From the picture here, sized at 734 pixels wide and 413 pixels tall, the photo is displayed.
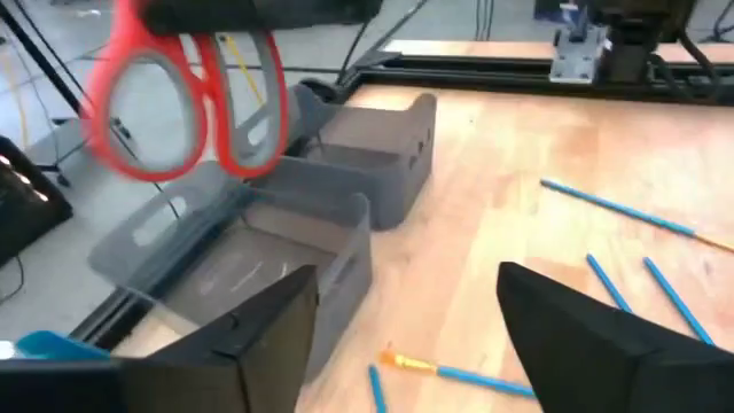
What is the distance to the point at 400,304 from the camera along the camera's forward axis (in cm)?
30.5

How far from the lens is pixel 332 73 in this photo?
2.777 meters

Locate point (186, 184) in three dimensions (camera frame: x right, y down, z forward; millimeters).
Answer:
(-170, -24, 343)

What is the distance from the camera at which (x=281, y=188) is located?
1.240 feet

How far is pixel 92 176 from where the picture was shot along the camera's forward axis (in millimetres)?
2229

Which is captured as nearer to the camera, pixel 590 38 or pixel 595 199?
pixel 595 199

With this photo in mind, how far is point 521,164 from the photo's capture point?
406mm

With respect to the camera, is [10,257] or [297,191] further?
[10,257]

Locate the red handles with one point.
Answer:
(189, 109)

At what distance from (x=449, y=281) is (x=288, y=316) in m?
0.250

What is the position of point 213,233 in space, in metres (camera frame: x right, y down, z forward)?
(-0.163, 0.024, 0.386)

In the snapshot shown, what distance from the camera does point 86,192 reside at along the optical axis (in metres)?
2.110

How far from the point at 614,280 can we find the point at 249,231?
33.8 centimetres

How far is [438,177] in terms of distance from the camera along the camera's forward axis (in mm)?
412

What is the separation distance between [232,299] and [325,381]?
121 millimetres

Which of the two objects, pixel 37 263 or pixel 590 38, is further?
pixel 37 263

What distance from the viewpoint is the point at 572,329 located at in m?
0.071

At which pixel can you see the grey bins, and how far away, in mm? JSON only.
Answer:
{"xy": [345, 172], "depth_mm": 313}

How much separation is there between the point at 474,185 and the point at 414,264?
0.120 m
